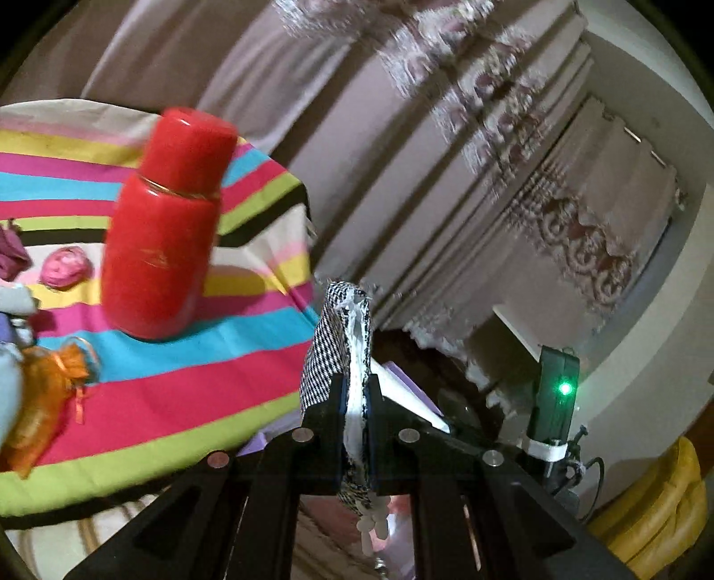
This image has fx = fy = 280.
Seen from the camera, pixel (382, 260) lies at a depth of 1097 mm.
The camera's distance to pixel (226, 328) comes out to 327 mm.
The camera depth at pixel (140, 388) is 199 mm.
